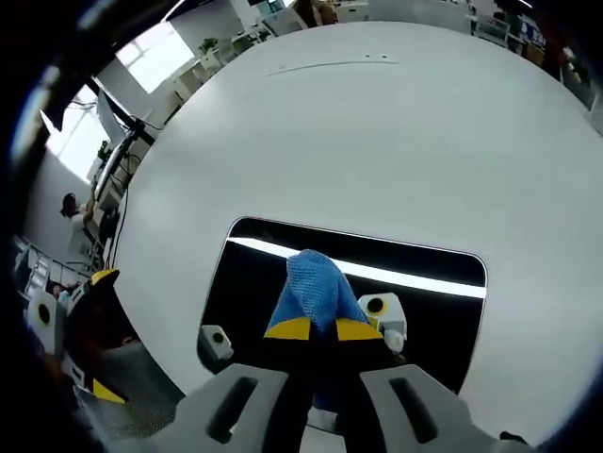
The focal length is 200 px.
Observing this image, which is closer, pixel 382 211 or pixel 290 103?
pixel 382 211

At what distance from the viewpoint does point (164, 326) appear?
0.180m

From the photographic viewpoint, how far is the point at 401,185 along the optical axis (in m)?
0.162

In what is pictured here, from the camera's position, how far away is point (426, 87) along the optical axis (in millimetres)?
213

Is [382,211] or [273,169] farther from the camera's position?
[273,169]

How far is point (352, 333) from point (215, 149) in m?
0.322

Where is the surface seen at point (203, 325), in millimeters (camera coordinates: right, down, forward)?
(-109, 96, 160)

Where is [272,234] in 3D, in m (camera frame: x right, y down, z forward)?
(-0.035, 0.005, 0.173)

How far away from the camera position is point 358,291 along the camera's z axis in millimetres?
132

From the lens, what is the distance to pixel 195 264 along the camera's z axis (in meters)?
0.198

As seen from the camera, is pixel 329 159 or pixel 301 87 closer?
pixel 329 159

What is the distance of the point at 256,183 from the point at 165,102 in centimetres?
421.4

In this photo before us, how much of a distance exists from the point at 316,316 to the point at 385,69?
15.75 inches

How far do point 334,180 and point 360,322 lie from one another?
5.13 inches

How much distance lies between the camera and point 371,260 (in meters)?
0.138

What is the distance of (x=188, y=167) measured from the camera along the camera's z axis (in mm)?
290

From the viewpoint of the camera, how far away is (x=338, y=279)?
0.358ft

